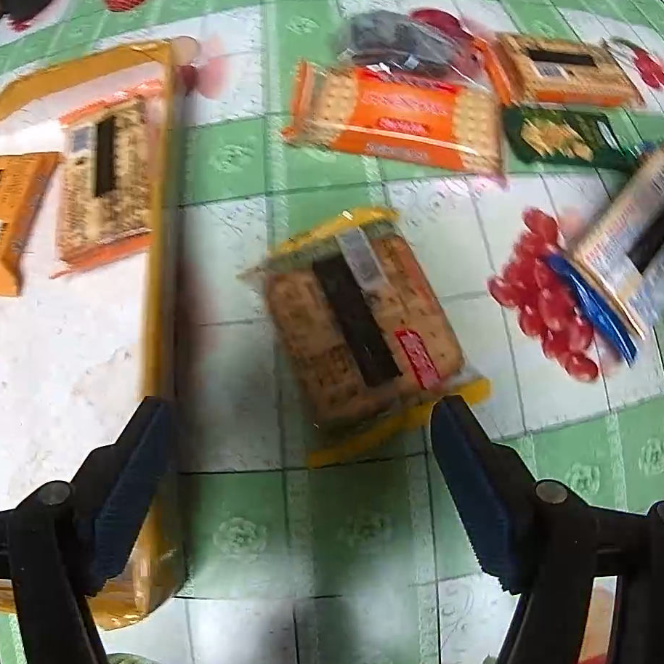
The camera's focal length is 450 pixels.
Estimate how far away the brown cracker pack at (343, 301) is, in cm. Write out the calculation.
Actual size ≈ 9.0 cm
Endpoints: (311, 229), (401, 428)
Size in the image = √((401 - 311)² + (428 - 229)²) = 218 px
Depth = focal length × actual size / size in the image = 450 × 9.0 / 218 = 18.6 cm
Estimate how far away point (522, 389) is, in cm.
17.4
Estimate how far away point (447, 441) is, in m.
0.101
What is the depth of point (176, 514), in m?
0.155
